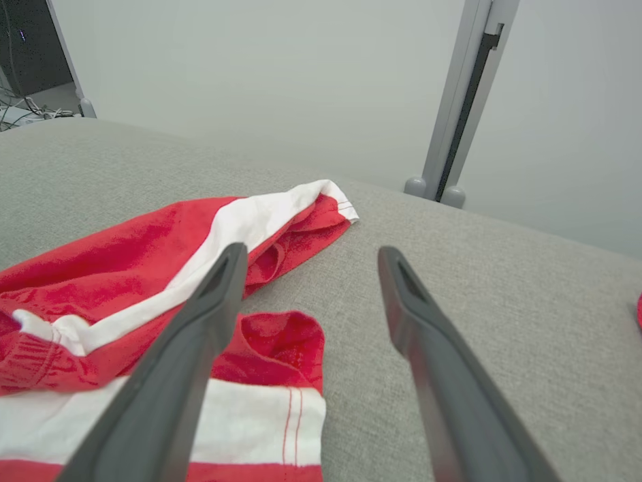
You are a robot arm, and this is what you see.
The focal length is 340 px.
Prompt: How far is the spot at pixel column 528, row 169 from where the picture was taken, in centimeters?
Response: 54.9

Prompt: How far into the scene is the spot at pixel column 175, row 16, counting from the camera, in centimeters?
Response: 68.4

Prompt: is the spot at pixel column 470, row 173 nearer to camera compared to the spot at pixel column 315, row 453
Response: No

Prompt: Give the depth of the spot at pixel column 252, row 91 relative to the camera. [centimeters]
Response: 70.4

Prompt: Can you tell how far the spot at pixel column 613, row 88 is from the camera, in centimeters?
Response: 44.3

